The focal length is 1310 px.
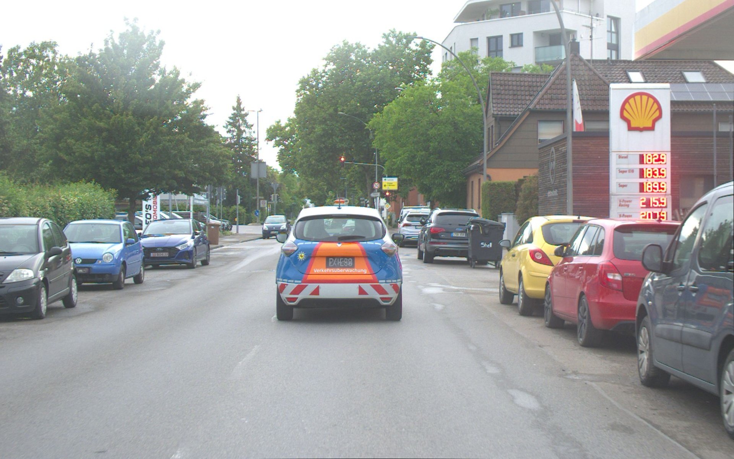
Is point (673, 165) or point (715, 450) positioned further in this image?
point (673, 165)

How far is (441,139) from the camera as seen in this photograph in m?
74.2

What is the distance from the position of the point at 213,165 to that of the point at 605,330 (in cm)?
3982

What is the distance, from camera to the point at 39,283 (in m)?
19.1

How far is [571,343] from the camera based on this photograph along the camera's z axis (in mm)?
15207

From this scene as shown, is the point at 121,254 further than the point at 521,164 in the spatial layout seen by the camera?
No

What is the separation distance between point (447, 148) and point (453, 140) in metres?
0.52

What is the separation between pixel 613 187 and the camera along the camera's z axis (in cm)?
4007

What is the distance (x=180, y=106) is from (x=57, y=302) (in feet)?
103

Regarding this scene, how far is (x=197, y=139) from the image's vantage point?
50847 mm

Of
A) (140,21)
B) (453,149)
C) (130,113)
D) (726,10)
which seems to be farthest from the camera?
(453,149)

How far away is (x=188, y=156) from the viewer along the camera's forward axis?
1978 inches

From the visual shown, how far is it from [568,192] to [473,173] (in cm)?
2772

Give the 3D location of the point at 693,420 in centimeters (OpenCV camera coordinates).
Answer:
(242, 143, 965)

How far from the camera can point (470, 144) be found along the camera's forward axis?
235 feet

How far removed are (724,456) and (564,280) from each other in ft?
27.9

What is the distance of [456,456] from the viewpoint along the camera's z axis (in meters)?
8.09

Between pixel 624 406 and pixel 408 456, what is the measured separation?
2793mm

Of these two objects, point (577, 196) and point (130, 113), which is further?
point (130, 113)

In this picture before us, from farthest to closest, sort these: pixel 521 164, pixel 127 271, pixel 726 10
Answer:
pixel 521 164 > pixel 127 271 > pixel 726 10

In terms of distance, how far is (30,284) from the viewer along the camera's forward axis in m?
18.9

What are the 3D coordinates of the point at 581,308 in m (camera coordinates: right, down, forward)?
(2.55, 0.97, 15.42)

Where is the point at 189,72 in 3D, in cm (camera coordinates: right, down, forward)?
(-685, -593, 5121)
